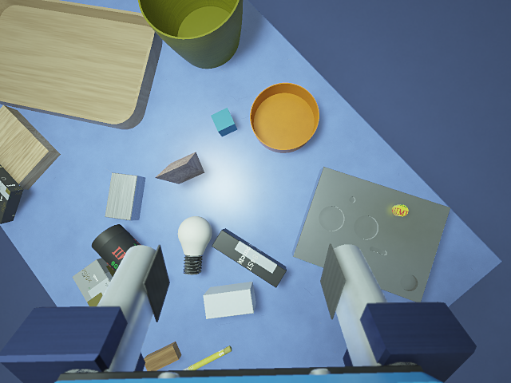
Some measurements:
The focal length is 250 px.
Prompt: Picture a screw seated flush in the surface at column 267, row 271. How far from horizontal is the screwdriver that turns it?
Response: Approximately 90°

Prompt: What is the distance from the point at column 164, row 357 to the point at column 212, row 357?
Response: Approximately 68 mm

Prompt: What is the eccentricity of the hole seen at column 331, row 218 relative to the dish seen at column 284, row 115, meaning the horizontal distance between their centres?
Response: Approximately 154 mm

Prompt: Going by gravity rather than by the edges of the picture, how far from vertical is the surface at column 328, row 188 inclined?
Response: Approximately 90°

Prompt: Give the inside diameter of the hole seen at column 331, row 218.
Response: Approximately 33 mm

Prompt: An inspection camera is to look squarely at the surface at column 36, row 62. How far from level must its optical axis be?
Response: Approximately 90°

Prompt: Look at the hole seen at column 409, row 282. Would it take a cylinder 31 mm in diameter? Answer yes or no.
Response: No

